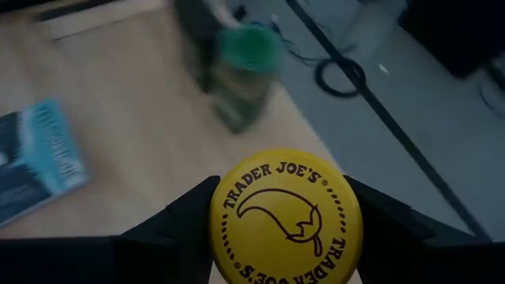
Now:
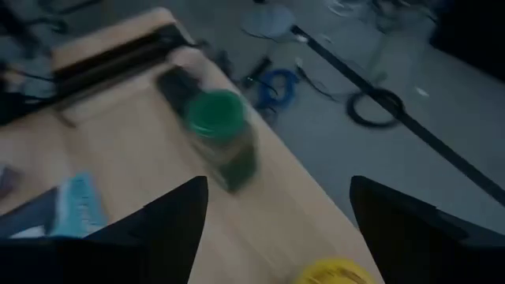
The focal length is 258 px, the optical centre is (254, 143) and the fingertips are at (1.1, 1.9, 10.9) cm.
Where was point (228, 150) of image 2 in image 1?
[255, 87]
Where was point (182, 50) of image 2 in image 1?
out of view
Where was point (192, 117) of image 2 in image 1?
[231, 46]
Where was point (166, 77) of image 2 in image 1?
[185, 2]
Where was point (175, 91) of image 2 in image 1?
[200, 18]
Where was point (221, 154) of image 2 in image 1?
[248, 90]
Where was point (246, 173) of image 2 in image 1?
[256, 115]
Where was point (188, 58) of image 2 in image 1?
out of view
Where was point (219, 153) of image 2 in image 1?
[246, 89]
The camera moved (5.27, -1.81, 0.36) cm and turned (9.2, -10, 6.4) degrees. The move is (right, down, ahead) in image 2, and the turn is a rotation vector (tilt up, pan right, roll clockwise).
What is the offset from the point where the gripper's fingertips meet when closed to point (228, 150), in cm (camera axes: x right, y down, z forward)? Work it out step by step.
Match in image 1: (255, 87)
Lens distortion: small
Corrected for the turn = (255, 87) rotated by (-9.2, 10, -6.4) degrees = (296, 127)
Disparity in x = 296 − 228 = 68 px
Pixels from centre = 296 − 254 = 42 px
Depth = (focal length × move right − pixels from centre × move ahead) ÷ disparity = (258 × 5.27 − 42 × 0.36) ÷ 68 = (1359.66 − 15.12) ÷ 68 = 1344.54 ÷ 68 = 19.8 cm
Right of the camera = (x − centre x) × depth ÷ focal length = (228 − 254) × 19.8 ÷ 258 = -2.0 cm
Down from the camera = (y − centre y) × depth ÷ focal length = (150 − 143) × 19.8 ÷ 258 = 0.5 cm
Offset = (right, down, depth) − fingertips = (-2.0, 0.5, 19.8) − (1.1, 1.9, 10.9) = (-3.1, -1.4, 8.9) cm
Between the fingers? no
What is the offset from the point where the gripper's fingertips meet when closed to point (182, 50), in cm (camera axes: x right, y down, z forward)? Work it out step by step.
Match in image 1: out of view, so can't triangulate
Estimated depth ≈ 29.4 cm
Right of the camera = (x − centre x) × depth ÷ focal length = (182 − 254) × 29.4 ÷ 258 = -8.2 cm
Down from the camera = (y − centre y) × depth ÷ focal length = (50 − 143) × 29.4 ÷ 258 = -10.6 cm
Offset = (right, down, depth) − fingertips = (-8.2, -10.6, 29.4) − (1.1, 1.9, 10.9) = (-9.3, -12.5, 18.5) cm
Between the fingers? no
